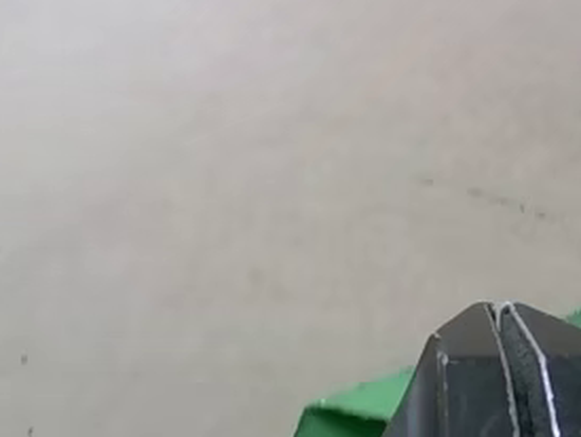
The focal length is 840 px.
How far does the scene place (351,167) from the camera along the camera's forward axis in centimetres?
20.4

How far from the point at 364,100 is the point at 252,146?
0.03 m

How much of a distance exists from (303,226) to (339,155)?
0.02 metres

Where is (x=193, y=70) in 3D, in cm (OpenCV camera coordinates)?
(-2.3, -3.7, 21.8)

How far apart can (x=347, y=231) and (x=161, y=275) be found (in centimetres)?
4.2

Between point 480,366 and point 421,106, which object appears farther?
point 421,106

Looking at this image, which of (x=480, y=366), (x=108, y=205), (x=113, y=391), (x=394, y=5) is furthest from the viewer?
(x=394, y=5)

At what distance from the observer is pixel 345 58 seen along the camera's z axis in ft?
0.73

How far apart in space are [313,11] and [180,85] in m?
0.04

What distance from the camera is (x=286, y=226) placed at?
0.19 meters

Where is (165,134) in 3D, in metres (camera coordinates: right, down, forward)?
(-0.029, -0.020, 0.206)

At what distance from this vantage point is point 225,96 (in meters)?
0.21

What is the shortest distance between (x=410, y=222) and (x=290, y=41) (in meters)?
0.06

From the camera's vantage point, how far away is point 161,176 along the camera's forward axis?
19.9cm

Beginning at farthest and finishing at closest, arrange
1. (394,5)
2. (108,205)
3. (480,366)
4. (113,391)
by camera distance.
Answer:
(394,5)
(108,205)
(113,391)
(480,366)

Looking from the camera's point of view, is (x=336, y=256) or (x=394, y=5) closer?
(x=336, y=256)

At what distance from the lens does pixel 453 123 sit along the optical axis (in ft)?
0.70

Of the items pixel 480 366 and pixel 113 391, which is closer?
pixel 480 366

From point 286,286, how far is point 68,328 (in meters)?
0.04

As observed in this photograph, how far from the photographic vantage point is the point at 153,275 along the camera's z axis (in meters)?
0.18

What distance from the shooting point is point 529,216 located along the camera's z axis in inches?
7.61

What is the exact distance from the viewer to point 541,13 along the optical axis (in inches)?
9.17

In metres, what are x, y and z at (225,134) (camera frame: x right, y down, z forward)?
(-0.015, -0.020, 0.208)
